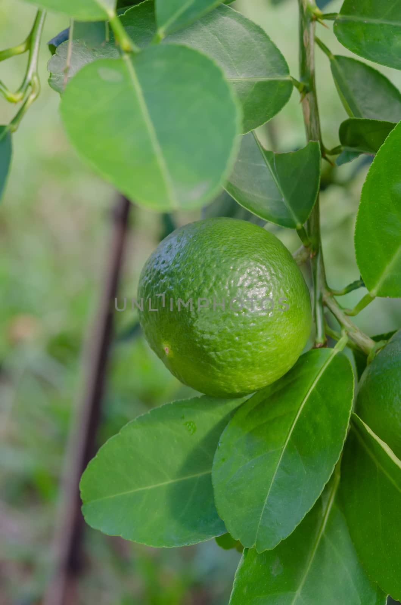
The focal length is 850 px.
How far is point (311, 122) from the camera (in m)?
0.261
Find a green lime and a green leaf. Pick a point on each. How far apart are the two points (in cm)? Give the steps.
Green lime: pixel (224, 306), depth ≈ 23.4 cm
Green leaf: pixel (283, 450), depth ≈ 22.9 cm
Gap across the image ≈ 4.2 cm
Depth gap = 23.4 − 22.9 = 0.5 cm
Distance = √(gap across the image² + depth gap²) = √(4.2² + 0.5²) = 4.2 cm
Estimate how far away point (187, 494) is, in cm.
24.8
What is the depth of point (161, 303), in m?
0.239
